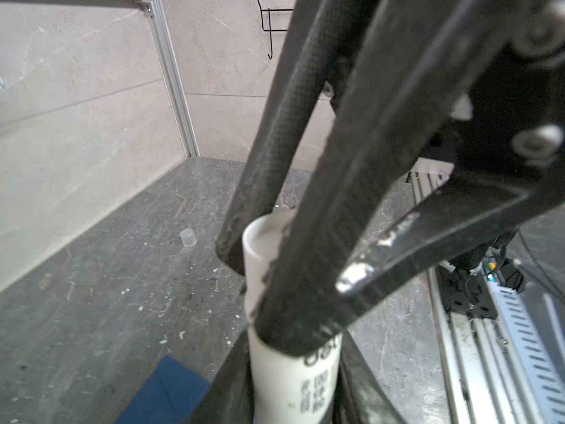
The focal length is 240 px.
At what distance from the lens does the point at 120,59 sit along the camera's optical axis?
1.965 feet

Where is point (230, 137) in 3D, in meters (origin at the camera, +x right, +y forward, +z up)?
(-0.176, 0.810, 0.238)

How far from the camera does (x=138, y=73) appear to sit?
25.66 inches

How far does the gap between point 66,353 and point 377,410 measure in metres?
0.461

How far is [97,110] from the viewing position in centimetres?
57.1

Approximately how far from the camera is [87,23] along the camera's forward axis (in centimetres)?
52.2

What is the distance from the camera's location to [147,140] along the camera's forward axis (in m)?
0.710

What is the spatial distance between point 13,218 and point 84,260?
0.451ft

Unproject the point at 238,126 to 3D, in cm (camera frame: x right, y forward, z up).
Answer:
(-14.3, 77.9, 26.3)

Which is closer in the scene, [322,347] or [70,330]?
[322,347]

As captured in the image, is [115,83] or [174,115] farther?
[174,115]

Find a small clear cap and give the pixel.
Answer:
(187, 237)

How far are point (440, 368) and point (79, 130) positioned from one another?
78.1 centimetres

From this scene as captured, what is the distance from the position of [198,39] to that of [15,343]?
0.713 m

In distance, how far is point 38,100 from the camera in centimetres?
47.1

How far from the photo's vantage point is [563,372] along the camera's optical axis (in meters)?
0.290

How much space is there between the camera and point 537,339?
0.320 metres

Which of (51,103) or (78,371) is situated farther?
(51,103)
